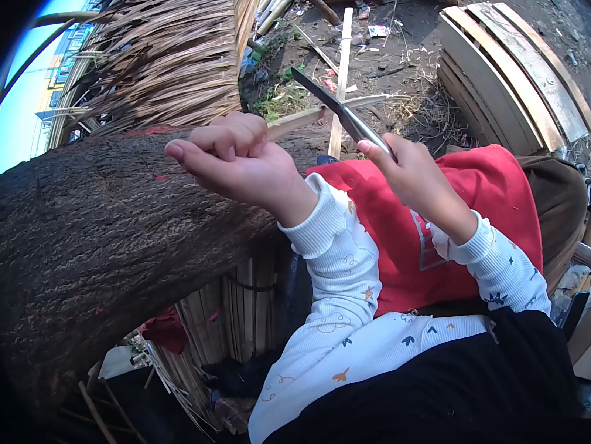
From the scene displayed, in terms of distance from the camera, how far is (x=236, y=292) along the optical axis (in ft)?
2.37

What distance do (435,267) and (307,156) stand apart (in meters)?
0.38

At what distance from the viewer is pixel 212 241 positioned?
10.99 inches

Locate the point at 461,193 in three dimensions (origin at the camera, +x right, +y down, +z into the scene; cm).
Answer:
(27.0, -4.7, 29.7)

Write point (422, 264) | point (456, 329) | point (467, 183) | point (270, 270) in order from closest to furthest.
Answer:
point (456, 329), point (467, 183), point (422, 264), point (270, 270)

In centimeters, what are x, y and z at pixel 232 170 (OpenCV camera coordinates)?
(-4.5, -3.6, 15.5)

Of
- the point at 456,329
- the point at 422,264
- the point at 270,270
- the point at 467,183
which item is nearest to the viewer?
the point at 456,329

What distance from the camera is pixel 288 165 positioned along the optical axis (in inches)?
7.97

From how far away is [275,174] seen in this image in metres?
0.18

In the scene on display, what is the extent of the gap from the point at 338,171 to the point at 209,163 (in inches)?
9.49

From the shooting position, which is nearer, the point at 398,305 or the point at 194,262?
the point at 194,262

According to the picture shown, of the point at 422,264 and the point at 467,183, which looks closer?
the point at 467,183

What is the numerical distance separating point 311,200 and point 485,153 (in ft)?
0.99

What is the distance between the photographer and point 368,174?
34.9 cm

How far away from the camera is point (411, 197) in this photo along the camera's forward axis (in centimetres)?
22.4

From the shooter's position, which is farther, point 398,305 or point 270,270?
point 270,270

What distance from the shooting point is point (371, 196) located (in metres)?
0.34

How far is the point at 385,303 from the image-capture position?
14.21 inches

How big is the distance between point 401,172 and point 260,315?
660 millimetres

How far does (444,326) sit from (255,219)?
33.5cm

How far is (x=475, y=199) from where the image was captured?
27.7 cm

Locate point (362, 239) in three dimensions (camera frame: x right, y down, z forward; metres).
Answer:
(0.095, 0.025, 0.314)

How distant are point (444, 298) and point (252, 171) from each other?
1.338 feet
